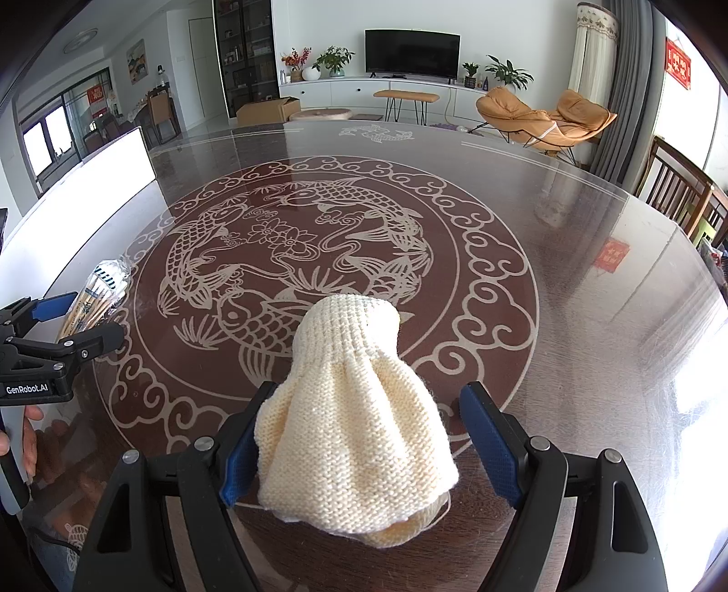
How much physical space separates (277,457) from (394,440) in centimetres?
3.2

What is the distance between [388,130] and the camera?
0.369 m

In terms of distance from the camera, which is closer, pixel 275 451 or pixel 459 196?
pixel 275 451

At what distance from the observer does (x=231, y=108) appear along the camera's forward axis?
2.478 meters

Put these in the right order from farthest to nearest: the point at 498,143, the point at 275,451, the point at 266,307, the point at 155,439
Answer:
the point at 498,143 → the point at 266,307 → the point at 155,439 → the point at 275,451

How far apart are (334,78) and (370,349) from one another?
10.160 ft

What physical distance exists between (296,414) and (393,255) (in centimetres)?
13.2

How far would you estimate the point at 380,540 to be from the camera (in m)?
0.058

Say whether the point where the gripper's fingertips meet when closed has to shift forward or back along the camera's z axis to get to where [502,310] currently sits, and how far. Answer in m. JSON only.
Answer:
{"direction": "forward", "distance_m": 0.025}

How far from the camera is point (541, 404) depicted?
0.117 metres

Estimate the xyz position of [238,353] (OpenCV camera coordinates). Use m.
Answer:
(-0.070, 0.022, 0.137)

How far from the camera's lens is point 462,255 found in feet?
0.602

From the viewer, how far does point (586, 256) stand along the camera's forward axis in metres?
0.190

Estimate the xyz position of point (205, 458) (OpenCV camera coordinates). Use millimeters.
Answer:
(-45, 41, 60)

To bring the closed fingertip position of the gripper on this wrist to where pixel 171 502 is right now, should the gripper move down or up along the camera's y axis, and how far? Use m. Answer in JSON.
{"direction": "down", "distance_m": 0.055}

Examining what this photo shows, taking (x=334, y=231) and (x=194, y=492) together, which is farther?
(x=334, y=231)

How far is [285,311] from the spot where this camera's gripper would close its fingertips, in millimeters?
66

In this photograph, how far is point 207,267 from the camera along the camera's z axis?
0.180 meters

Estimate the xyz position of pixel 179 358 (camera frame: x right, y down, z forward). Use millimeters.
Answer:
(-110, 27, 134)

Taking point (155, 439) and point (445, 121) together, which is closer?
point (155, 439)

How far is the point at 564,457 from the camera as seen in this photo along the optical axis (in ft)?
0.189

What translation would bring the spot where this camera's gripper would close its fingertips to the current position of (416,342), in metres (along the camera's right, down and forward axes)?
(0.023, -0.021, 0.012)

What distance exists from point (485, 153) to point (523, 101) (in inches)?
102.87

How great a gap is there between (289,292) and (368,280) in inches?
1.91

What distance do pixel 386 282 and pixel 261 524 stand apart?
0.145m

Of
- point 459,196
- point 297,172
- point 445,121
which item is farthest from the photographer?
point 445,121

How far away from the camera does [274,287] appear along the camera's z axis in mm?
166
